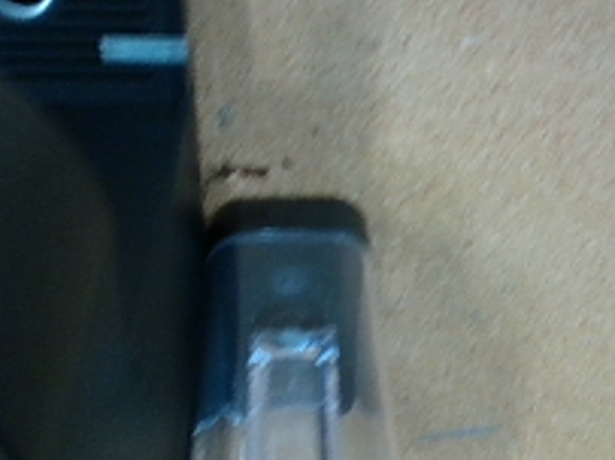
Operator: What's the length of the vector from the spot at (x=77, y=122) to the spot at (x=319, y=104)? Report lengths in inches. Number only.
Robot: 4.3
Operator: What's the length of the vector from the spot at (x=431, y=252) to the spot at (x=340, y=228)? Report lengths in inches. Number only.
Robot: 2.5
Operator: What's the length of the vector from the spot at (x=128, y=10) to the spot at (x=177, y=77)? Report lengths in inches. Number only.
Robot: 1.3
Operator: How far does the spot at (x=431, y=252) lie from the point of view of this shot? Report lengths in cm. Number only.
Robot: 47.2
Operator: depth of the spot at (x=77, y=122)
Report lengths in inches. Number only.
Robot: 14.7
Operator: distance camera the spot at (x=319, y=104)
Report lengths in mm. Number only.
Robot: 422
